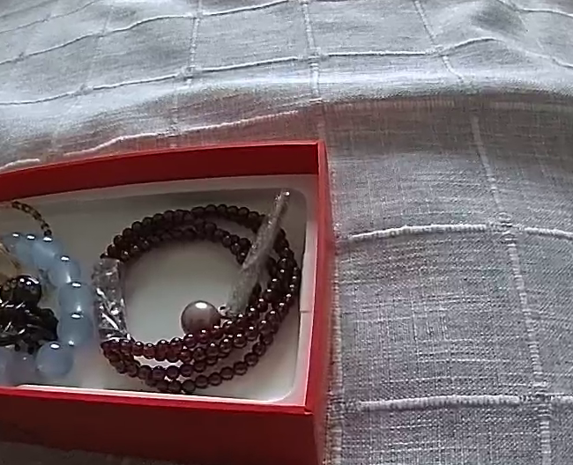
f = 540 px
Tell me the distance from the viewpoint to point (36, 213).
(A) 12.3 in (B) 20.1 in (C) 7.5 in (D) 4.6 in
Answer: (C) 7.5 in
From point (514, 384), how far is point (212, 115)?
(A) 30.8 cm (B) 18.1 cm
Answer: (B) 18.1 cm
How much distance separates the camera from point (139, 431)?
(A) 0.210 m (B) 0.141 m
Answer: (B) 0.141 m
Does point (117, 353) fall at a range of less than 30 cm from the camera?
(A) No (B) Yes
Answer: (B) Yes
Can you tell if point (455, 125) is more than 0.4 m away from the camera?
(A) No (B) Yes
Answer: (A) No
